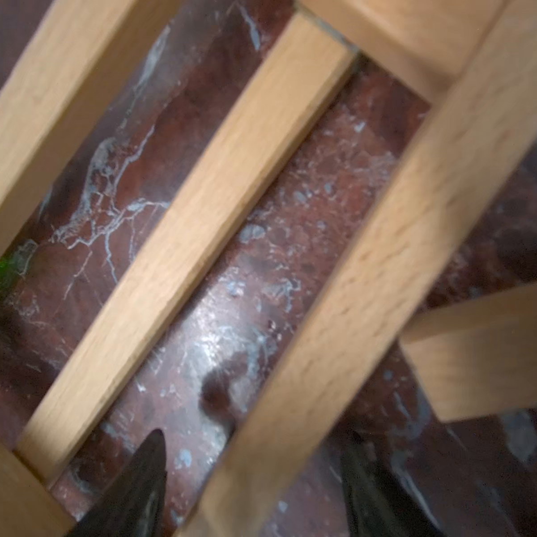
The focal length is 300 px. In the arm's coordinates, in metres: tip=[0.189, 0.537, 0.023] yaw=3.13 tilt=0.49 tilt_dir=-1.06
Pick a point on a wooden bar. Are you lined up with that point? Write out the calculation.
Wooden bar: at (304, 71)
Going straight down, the gripper lands at: (253, 442)
Gap right in the image ≈ 0.015 m
Gap up in the image ≈ 0.101 m
Image right, in the arm's axes = (cos(yaw), sin(yaw)) = (cos(3.13), sin(3.13)) = (-1.000, 0.012)
Image up, in the arm's axes = (-sin(yaw), cos(yaw)) = (-0.012, -1.000)
Move = gap right * image right + gap up * image up = 0.015 * (-1.000, 0.012) + 0.101 * (-0.012, -1.000) = (-0.016, -0.101) m
Goal = tip + move = (0.189, 0.537) + (-0.016, -0.101) = (0.173, 0.436) m
Length of the move = sqrt((-0.016)^2 + (-0.101)^2) = 0.102 m
Lined up (within 0.02 m)? 0.102 >= 0.02, so no
